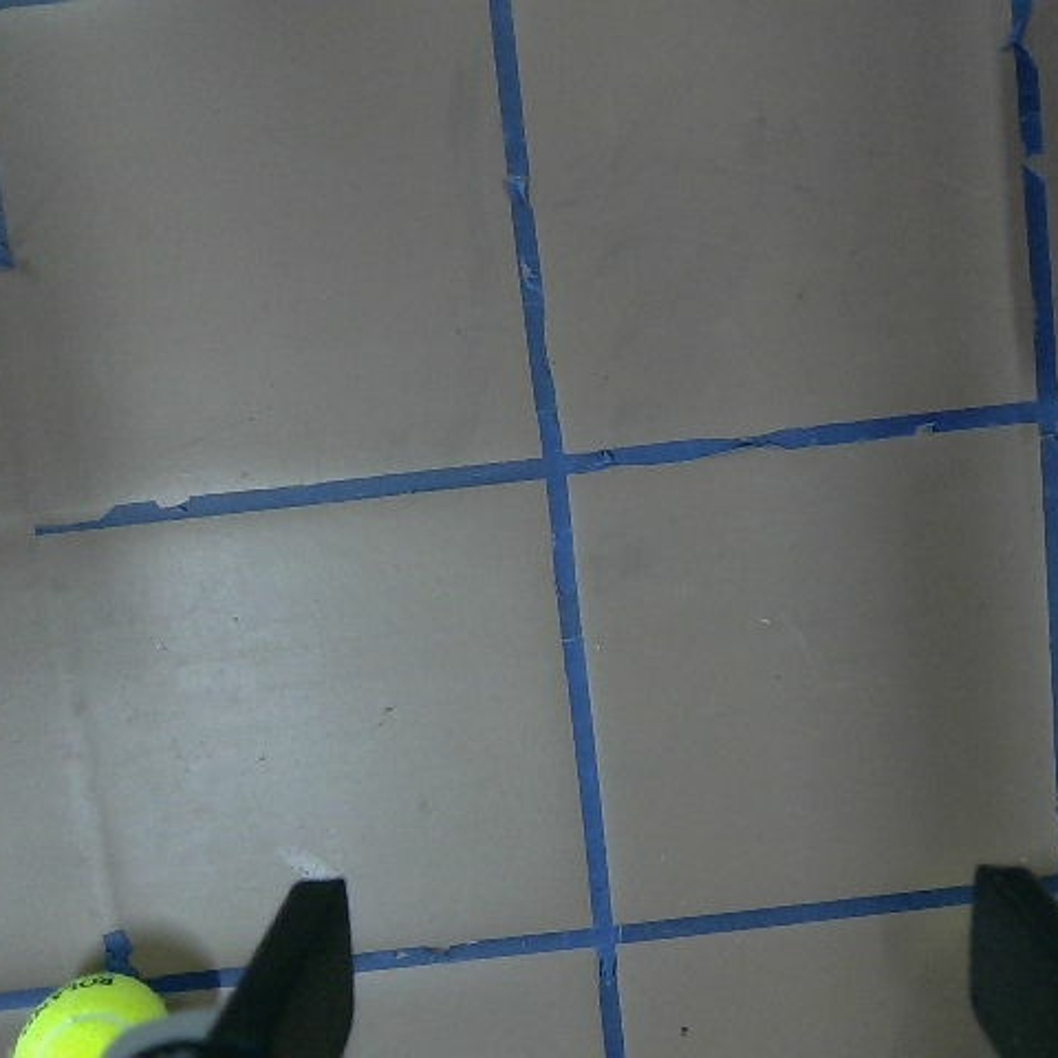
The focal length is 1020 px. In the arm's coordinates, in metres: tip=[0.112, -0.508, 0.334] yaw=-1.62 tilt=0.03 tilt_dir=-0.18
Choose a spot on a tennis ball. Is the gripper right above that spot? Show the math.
Tennis ball: pixel (95, 1008)
Going straight down, the gripper lands at: (603, 607)
Gap right in the picture ≈ -0.238 m
Gap up in the picture ≈ -0.176 m
Picture right, in the arm's axes = (cos(yaw), sin(yaw)) = (cos(-1.62), sin(-1.62)) = (-0.049, -0.999)
Picture up, in the arm's axes = (-sin(yaw), cos(yaw)) = (0.999, -0.049)
Move = gap right × picture right + gap up × picture up = -0.238 × (-0.049, -0.999) + (-0.176) × (0.999, -0.049) = (-0.164, 0.246) m
Target = tip + move = (0.112, -0.508) + (-0.164, 0.246) = (-0.052, -0.262) m
Length of the move = √((-0.164)² + 0.246²) = 0.296 m
Lined up (within 0.02 m)? 0.296 ≥ 0.02, so no
